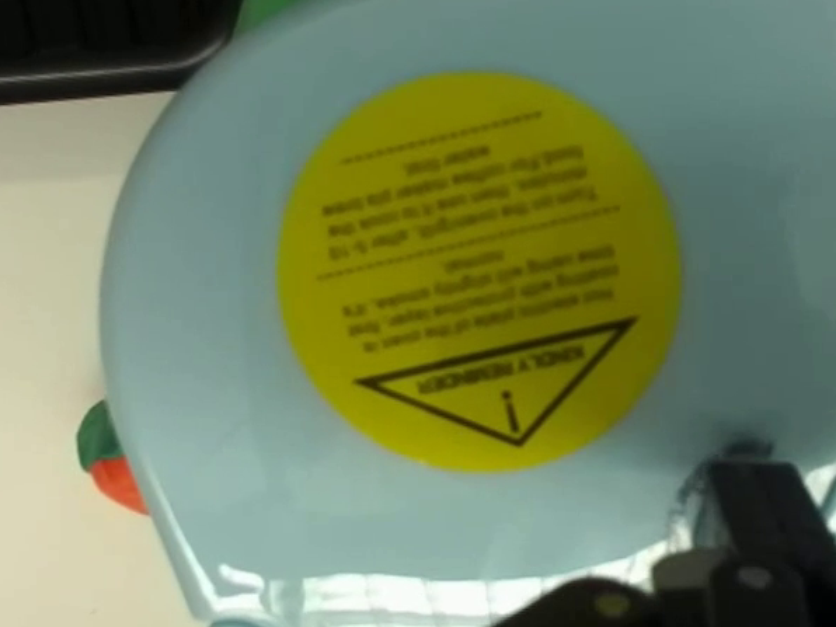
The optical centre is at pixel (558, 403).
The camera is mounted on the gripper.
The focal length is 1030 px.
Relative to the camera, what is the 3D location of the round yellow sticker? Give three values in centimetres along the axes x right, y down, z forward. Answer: (-1.2, -2.1, 16.5)
